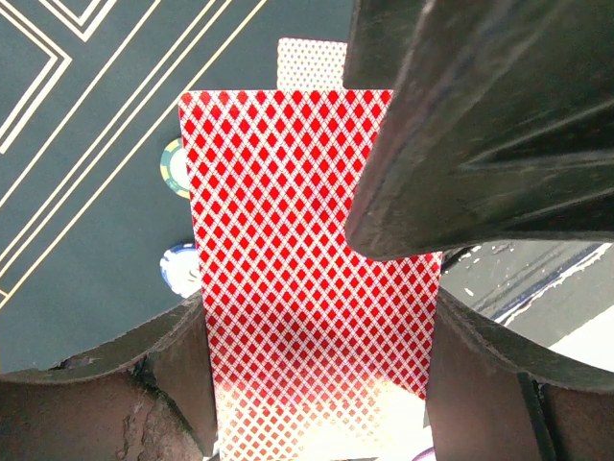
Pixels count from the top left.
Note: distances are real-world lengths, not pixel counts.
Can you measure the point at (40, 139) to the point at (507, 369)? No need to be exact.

29 cm

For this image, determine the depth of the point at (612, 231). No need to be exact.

6 cm

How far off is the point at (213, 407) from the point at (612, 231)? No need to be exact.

10 cm

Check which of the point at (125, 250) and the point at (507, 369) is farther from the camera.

The point at (125, 250)

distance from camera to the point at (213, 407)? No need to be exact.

11 cm

